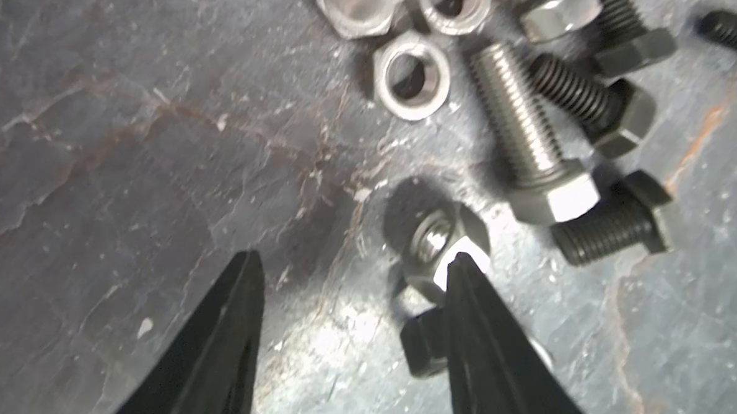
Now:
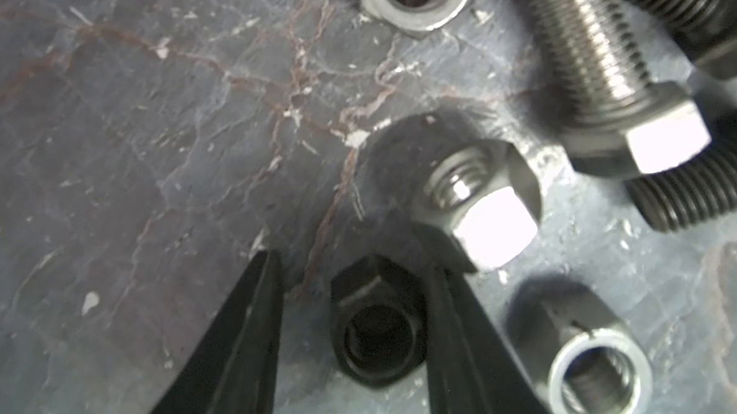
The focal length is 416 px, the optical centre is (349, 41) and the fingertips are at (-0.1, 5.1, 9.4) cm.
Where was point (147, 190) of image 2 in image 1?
[201, 233]
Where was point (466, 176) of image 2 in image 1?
[439, 230]
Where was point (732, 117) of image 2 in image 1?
[618, 184]
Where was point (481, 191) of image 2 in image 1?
[449, 242]
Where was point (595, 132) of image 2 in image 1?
[529, 193]
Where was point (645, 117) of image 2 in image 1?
[559, 183]
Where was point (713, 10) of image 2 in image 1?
[601, 112]
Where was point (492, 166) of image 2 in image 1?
[453, 224]
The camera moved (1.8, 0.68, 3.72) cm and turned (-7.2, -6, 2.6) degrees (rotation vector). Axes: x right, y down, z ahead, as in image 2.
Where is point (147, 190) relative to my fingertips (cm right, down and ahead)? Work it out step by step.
In image 1: (201, 233)
Lens distortion: small
Corrected for the turn = (201, 233) rotated by (7.2, 6, -2.6) degrees = (261, 173)
Disparity in x = 261 - 147 = 114 px
Pixels from centre = 261 - 349 = -88 px
Depth = (focal length * move right - pixels from centre * move ahead) / disparity = (416 * 1.8 - (-88) * 3.72) / 114 = (748.8 - (-327.36)) / 114 = 1076.16 / 114 = 9.4 cm
Right of the camera ≈ -4.6 cm
Down from the camera ≈ 3.2 cm
From the fingertips = (right, down, depth) - fingertips = (-4.6, 3.2, 9.4) - (-0.1, 5.1, 9.4) = (-4.5, -1.9, 0.0) cm
If I closed now, would that point be between the fingertips? maybe
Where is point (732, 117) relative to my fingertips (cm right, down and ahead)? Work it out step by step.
In image 1: (618, 184)
Lens distortion: small
Corrected for the turn = (618, 184) rotated by (7.2, 6, -2.6) degrees = (679, 123)
Disparity in x = 679 - 732 = -53 px
Pixels from centre = 679 - 349 = 330 px
Depth = (focal length * move right - pixels from centre * move ahead) / disparity = (416 * 1.8 - 330 * 3.72) / (-53) = (748.8 - 1227.6) / (-53) = -478.8 / (-53) = 9.0 cm
Right of the camera = (x - centre x) * depth / focal length = (732 - 349) * 9.0 / 416 = 8.3 cm
Down from the camera = (y - centre y) * depth / focal length = (117 - 41) * 9.0 / 416 = 1.6 cm
From the fingertips = (right, down, depth) - fingertips = (8.3, 1.6, 9.0) - (-0.1, 5.1, 9.4) = (8.4, -3.5, -0.4) cm
If I closed now, would that point be between the fingertips? no
